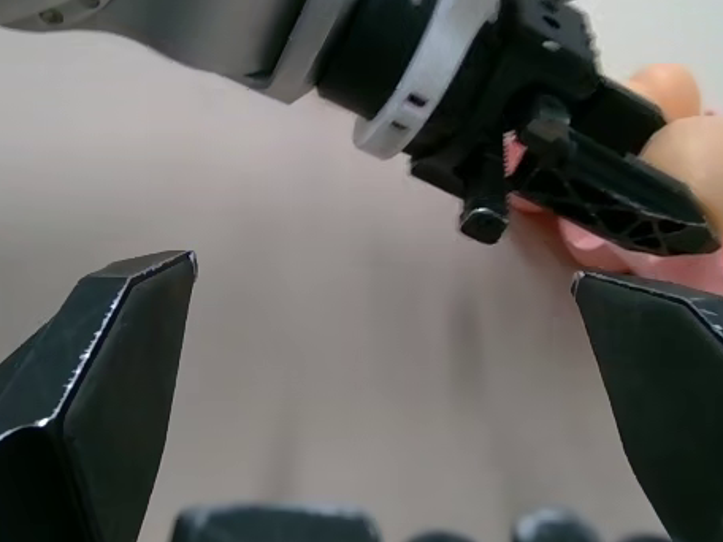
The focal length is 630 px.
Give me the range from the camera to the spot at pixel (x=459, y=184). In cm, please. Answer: about 20 centimetres
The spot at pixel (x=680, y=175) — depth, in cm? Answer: about 19 centimetres
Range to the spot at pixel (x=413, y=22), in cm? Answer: about 16 centimetres
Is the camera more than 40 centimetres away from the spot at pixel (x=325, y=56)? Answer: no
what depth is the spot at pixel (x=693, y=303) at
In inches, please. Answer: about 3 inches
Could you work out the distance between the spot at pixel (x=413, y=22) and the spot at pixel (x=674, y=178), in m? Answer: about 0.09 metres
